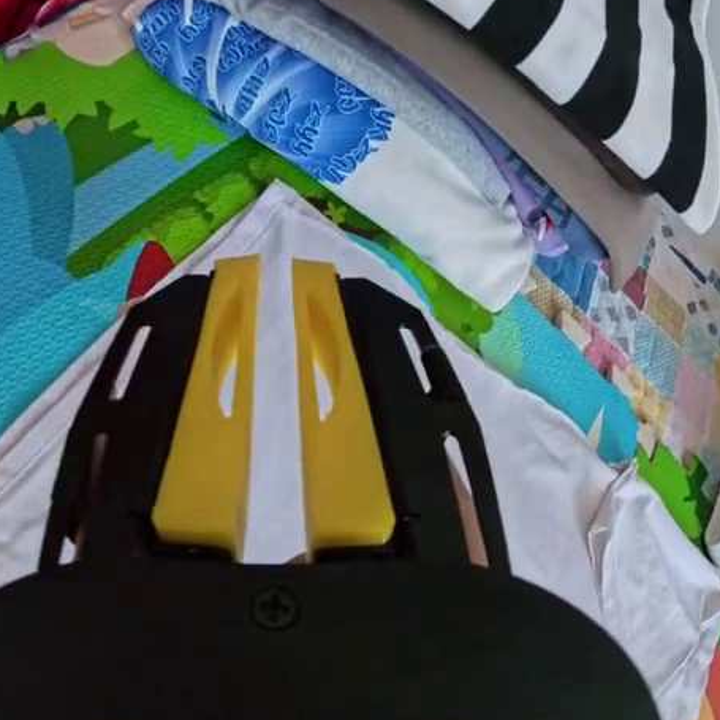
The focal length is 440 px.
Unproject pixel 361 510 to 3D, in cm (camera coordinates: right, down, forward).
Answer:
(0.1, 2.4, 6.9)

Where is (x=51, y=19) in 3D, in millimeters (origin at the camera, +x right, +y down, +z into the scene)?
(-359, -394, 336)

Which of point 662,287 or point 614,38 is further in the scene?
point 662,287

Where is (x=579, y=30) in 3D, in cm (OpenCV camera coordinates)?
(17.0, -21.8, 24.3)

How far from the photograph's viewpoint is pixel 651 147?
0.273m

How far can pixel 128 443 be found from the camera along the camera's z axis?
0.225ft

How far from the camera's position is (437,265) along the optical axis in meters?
0.406

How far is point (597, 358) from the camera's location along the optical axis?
50.1 cm

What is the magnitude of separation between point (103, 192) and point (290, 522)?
32.0 cm

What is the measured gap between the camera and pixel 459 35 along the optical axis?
271 millimetres

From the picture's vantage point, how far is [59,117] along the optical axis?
325 mm

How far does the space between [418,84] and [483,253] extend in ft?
0.527

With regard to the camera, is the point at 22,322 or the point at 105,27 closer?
the point at 22,322

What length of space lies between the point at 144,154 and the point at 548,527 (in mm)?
531

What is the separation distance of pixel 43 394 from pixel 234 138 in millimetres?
304

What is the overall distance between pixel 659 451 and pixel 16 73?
0.871 m

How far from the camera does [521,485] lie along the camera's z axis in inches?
16.09

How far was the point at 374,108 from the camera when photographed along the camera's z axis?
0.348 metres

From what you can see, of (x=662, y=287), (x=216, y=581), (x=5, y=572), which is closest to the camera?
(x=216, y=581)

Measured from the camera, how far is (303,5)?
0.314 metres

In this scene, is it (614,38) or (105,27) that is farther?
(105,27)

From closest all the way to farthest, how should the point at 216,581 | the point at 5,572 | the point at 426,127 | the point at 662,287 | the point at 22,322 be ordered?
the point at 216,581
the point at 5,572
the point at 22,322
the point at 426,127
the point at 662,287

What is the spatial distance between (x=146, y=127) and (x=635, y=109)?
0.435 m
